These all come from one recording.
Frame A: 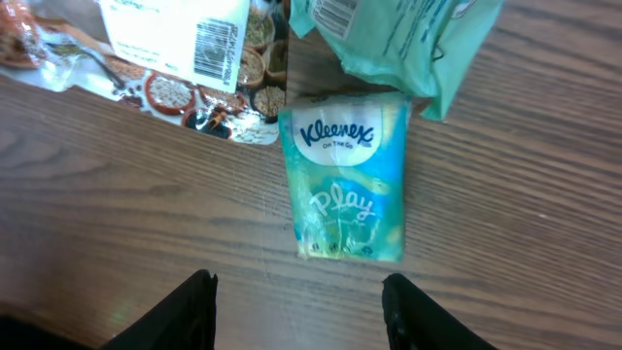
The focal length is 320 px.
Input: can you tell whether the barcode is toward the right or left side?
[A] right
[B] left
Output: [B] left
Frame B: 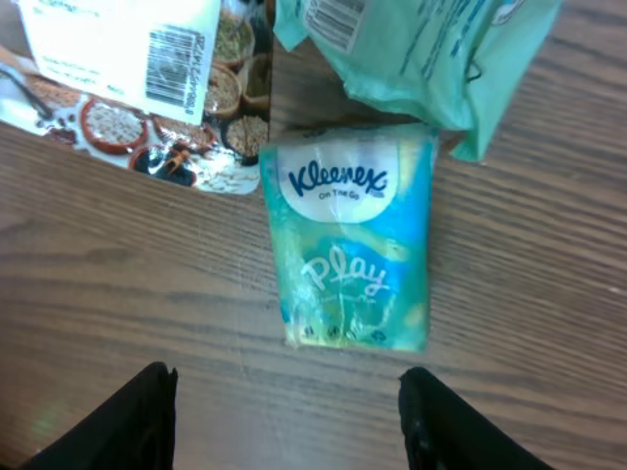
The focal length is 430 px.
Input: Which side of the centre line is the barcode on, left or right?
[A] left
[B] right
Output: [A] left
